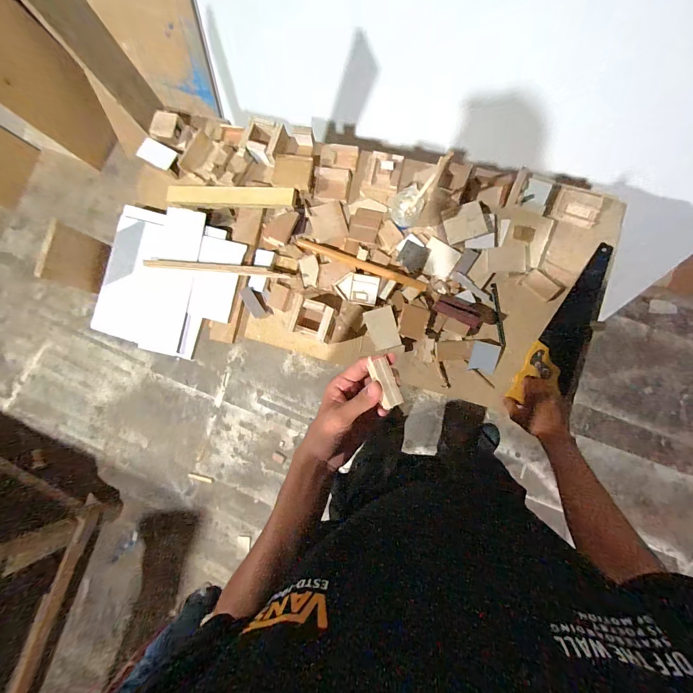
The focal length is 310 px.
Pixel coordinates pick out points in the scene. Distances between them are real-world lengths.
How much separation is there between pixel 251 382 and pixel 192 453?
516mm

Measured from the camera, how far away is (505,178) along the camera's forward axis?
0.707m

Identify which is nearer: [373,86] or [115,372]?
[373,86]

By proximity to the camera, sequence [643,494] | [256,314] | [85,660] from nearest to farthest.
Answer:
1. [256,314]
2. [643,494]
3. [85,660]

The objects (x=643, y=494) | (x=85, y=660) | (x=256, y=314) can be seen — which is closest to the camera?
(x=256, y=314)

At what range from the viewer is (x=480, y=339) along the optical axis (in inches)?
28.55

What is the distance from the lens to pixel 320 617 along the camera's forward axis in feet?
0.787

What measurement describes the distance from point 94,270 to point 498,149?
4.310 ft

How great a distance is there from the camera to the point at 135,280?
0.780m

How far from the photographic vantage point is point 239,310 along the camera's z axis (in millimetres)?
749

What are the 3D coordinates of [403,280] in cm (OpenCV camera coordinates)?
(13.2, -15.3, 71.8)

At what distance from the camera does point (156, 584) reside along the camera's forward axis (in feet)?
5.140

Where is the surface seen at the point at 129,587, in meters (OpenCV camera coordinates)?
(-1.082, 1.200, 1.548)

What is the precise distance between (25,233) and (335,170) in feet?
6.006

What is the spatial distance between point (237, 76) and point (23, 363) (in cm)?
171.7

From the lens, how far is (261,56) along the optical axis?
1185mm

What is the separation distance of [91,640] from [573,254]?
251.2 cm

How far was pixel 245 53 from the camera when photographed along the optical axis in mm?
1165

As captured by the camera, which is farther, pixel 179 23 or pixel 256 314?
pixel 179 23

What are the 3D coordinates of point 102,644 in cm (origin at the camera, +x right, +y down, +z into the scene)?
(-116.3, 142.1, 147.9)

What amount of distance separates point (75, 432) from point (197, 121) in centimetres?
165.6

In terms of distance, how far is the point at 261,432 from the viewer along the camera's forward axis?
157.6 centimetres
